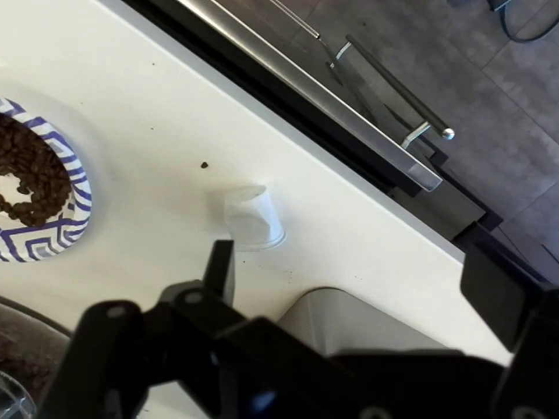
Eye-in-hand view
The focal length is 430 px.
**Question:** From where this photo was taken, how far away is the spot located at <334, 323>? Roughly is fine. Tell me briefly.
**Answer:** 39 cm from the camera.

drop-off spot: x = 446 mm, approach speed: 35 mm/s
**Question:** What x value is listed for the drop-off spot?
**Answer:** 446 mm

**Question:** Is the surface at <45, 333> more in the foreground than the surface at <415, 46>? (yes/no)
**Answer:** Yes

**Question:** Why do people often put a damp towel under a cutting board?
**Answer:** It keeps the board from sliding around while they chop.

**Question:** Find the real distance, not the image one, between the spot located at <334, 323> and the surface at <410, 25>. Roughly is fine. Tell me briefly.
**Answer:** Around 97 cm.

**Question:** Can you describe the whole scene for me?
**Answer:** A black gripper is over a white counter with a small white cup lying on it. To the left is a blue-and-white patterned dish holding dark brown bits that look like coffee beans. Beyond the counter's edge there is a metal bar handle and a grey tiled floor.

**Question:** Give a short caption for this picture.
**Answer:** Gripper above a white kitchen counter

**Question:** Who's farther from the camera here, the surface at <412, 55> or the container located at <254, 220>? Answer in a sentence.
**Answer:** The surface at <412, 55> sits farther back.

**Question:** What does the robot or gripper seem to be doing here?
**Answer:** Probably picking up a small white cup

